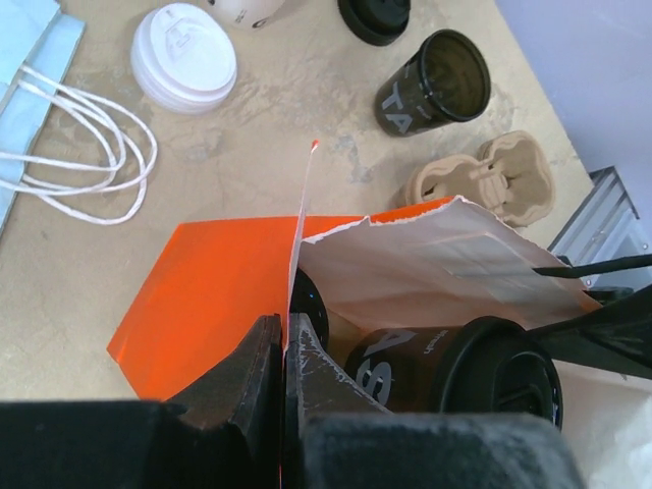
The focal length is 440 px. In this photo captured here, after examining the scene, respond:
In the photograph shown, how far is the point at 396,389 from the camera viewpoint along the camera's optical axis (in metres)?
0.226

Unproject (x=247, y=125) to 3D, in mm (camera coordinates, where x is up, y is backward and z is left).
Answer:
(114, -418, 76)

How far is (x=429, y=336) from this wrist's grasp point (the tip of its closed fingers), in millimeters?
108

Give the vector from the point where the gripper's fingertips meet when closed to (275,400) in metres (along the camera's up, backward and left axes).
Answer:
(-0.008, 0.052, -0.003)

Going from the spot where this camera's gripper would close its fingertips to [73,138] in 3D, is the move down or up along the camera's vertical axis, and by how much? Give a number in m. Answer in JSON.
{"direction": "up", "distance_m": 0.112}

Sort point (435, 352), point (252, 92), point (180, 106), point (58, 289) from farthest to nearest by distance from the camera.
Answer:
1. point (252, 92)
2. point (180, 106)
3. point (58, 289)
4. point (435, 352)

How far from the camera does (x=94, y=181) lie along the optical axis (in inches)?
13.62

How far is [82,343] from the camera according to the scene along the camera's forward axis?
33.2cm

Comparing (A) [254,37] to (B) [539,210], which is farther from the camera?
(B) [539,210]

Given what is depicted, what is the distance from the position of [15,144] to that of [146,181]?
9.6 cm

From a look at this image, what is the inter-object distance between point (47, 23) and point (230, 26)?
0.516ft

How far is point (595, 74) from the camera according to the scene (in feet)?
2.073

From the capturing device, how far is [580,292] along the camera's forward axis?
0.196 meters

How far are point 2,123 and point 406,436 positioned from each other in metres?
0.386

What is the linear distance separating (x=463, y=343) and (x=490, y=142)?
1.161ft

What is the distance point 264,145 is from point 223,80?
70 millimetres

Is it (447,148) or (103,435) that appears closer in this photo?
(103,435)

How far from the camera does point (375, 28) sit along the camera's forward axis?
481 millimetres

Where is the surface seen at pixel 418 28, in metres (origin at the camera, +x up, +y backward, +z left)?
(0.265, -0.540, -0.112)

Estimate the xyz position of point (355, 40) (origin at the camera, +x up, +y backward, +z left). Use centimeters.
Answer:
(22.8, -49.0, -3.2)

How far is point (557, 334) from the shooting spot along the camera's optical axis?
202 millimetres

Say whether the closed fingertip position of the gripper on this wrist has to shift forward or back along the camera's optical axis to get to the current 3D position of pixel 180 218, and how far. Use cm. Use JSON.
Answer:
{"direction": "forward", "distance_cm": 23.3}

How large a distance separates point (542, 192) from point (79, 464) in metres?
0.582

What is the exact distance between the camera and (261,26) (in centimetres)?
43.1

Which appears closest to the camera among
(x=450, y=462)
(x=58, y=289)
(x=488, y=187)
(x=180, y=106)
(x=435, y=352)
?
(x=450, y=462)

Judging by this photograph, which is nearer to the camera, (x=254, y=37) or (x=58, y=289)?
(x=58, y=289)

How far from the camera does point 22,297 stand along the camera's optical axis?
1.037ft
